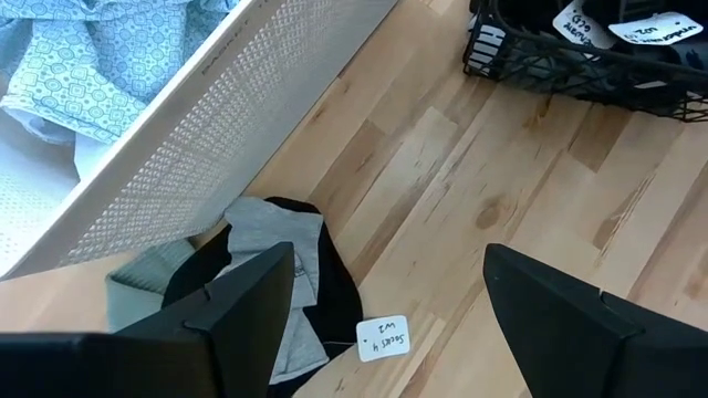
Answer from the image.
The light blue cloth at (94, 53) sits 0.236 m from the gripper's fingertips.
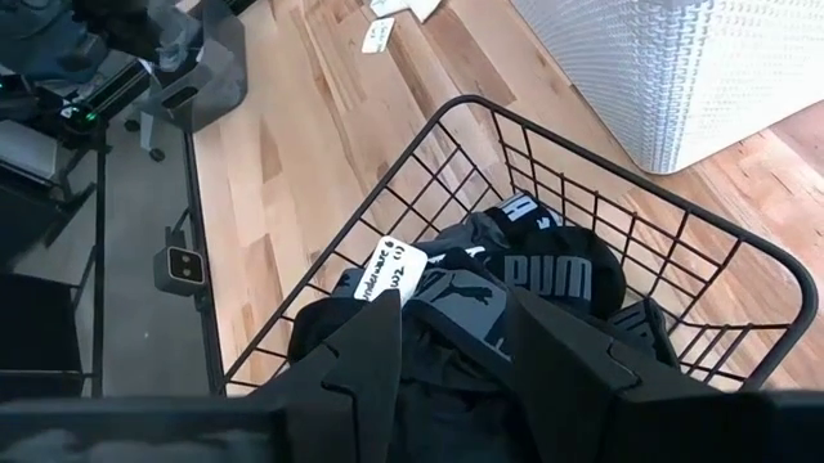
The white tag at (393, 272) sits 0.170 m from the gripper's fingertips.
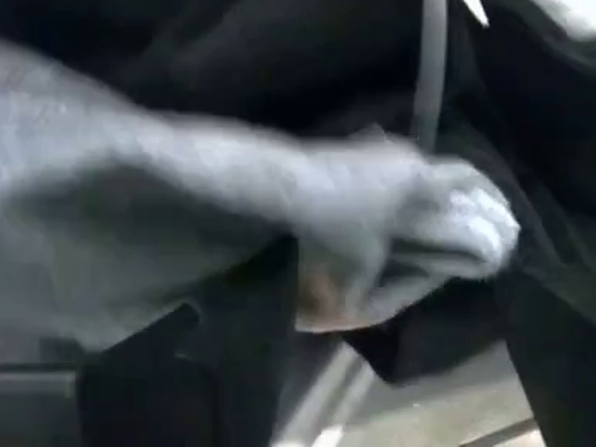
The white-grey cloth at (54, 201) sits 0.068 m from the gripper's fingertips.
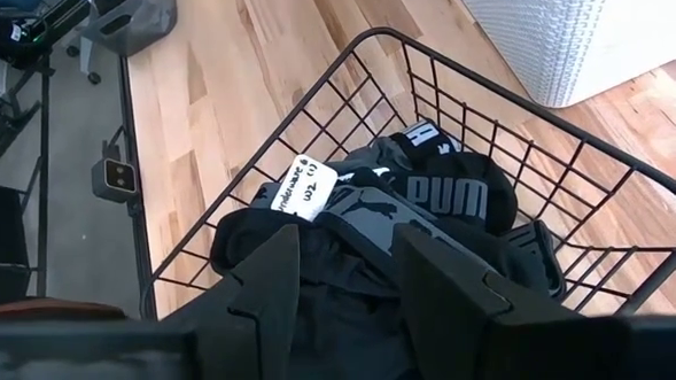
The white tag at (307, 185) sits 0.167 m from the gripper's fingertips.
